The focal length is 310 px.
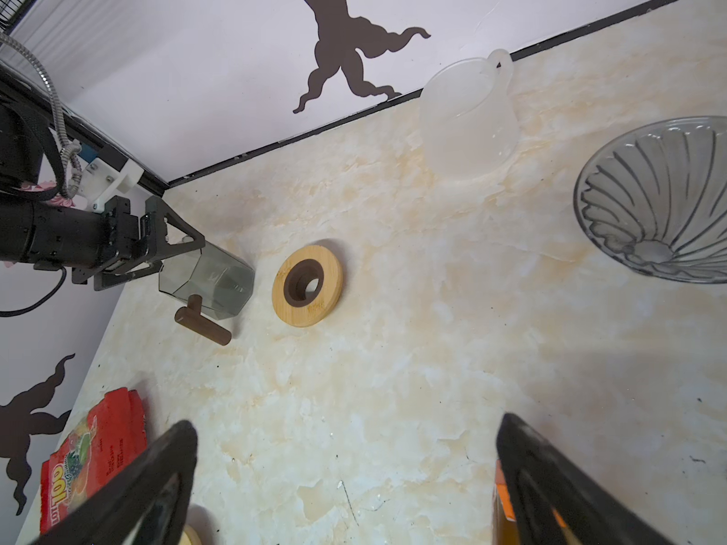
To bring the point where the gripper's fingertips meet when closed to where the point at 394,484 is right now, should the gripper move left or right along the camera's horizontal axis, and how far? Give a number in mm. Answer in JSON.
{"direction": "right", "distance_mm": 33}

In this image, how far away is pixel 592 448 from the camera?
23.5 cm

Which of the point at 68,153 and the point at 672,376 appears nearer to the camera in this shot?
the point at 672,376

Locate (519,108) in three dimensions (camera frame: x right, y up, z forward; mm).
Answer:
(185, 185, 369)

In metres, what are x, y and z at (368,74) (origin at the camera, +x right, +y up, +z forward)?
(0.007, 0.300, 0.480)

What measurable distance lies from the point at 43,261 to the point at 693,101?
61.7 centimetres

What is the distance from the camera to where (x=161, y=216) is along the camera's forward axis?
1.063 ft

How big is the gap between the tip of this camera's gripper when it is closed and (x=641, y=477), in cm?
24.0

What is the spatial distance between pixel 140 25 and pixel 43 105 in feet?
1.014

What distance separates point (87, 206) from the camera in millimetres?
316

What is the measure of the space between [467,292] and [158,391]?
46.9 cm

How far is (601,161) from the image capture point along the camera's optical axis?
22.8cm

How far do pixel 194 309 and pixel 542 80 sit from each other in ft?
1.650

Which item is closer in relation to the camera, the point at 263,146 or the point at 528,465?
the point at 528,465

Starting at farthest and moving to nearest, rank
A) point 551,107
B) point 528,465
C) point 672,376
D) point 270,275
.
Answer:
point 270,275 > point 551,107 > point 672,376 > point 528,465

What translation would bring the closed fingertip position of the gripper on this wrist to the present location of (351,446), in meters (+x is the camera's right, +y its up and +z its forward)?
(-0.006, -0.113, 0.211)

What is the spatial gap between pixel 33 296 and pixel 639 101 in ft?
3.148

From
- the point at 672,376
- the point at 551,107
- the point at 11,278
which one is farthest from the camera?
the point at 11,278

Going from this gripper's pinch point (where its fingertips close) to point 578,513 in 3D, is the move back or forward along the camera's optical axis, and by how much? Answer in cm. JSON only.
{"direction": "back", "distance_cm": 2.8}

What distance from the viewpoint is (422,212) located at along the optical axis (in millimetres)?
374

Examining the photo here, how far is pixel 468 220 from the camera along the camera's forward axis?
344mm

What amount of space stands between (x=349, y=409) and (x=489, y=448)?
0.131 meters

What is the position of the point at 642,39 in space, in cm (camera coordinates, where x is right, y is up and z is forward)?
(29.7, 23.3, 33.4)

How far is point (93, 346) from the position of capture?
24.86 inches

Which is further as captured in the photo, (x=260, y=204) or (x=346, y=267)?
(x=260, y=204)

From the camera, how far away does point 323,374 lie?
0.350 metres

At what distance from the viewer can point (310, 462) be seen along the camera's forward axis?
318 mm
